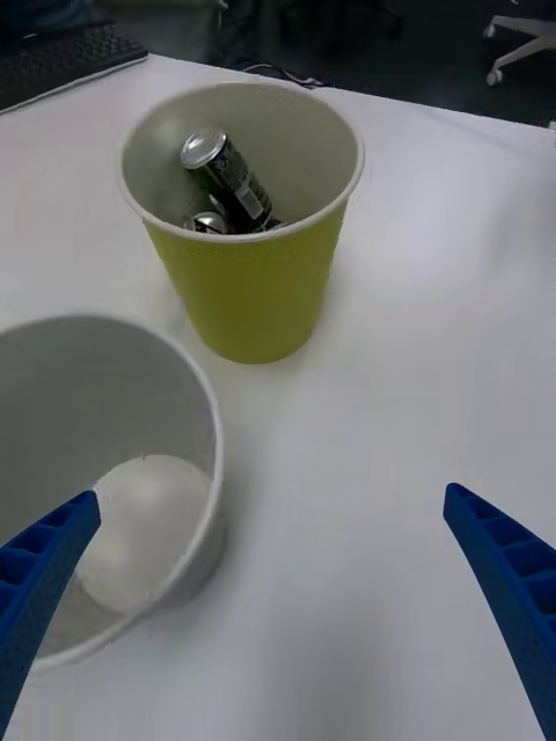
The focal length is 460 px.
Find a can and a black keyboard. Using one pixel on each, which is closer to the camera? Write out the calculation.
Can: pixel (213, 160), depth ~ 43.7 cm
Black keyboard: pixel (31, 67), depth ~ 87.3 cm
Depths: 43.7 < 87.3
Closer: can
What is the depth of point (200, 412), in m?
0.327
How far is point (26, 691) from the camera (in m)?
0.392
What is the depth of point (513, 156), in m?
0.700
